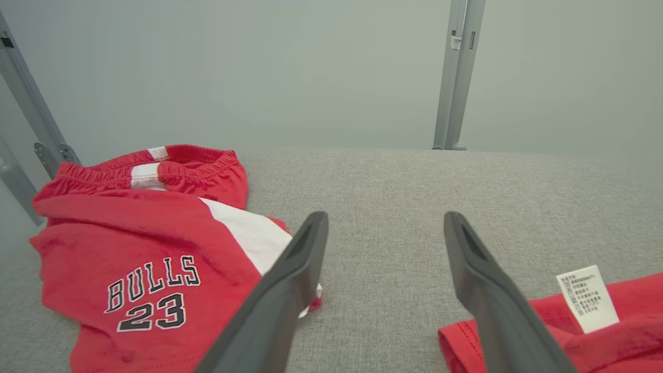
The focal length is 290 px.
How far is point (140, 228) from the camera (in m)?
0.226
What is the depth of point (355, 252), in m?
0.244
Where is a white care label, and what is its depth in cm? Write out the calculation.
Position in the image: (584, 291)
Edges: (569, 306), (607, 290)
Apparent span = √((607 − 569)² + (306 − 290)²) = 41 px
Real span ≈ 2.4 cm
Distance from the camera = focal length × real span / apparent span = 290 × 2.4 / 41 = 17.0 cm
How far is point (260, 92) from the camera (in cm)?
69.2
